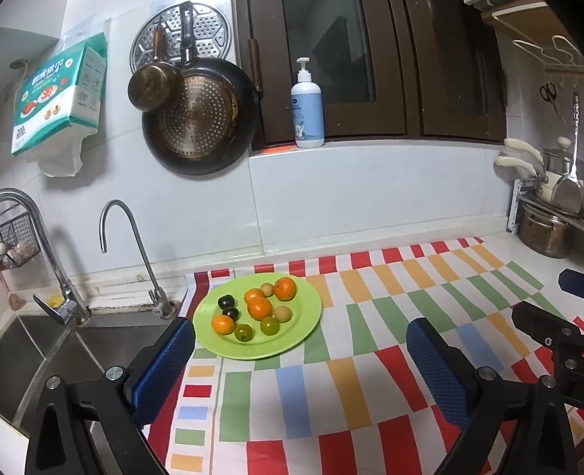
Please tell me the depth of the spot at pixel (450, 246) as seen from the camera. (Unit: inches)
I'd say 21.3 inches.
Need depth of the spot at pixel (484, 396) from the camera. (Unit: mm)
I'd say 48 millimeters.
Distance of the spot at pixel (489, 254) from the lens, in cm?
The camera is 48.3 centimeters from the spot at pixel (489, 254).
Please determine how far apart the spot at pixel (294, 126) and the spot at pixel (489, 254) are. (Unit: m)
Roughly 0.537 meters in a straight line.
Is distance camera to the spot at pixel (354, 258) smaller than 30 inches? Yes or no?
Yes
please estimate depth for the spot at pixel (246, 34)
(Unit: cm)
It's roughly 41.7 centimeters from the lens.
